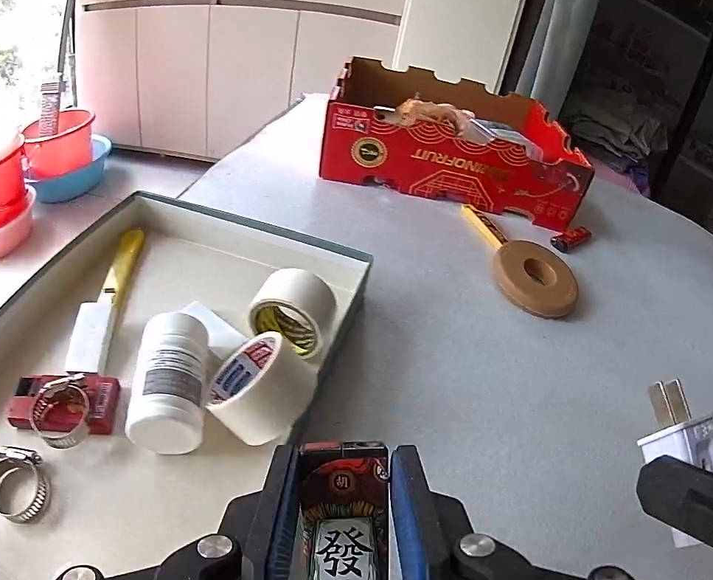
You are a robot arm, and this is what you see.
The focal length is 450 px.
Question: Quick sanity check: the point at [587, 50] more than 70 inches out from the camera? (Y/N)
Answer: N

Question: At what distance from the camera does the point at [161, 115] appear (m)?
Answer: Its depth is about 1.407 metres.

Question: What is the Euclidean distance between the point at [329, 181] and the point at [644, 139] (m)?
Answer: Estimated: 1.038 metres.

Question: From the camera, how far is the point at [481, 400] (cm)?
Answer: 28.4 centimetres, roughly.

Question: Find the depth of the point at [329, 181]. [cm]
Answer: Roughly 47.2 centimetres.

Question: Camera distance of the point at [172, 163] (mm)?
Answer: 1552 millimetres.

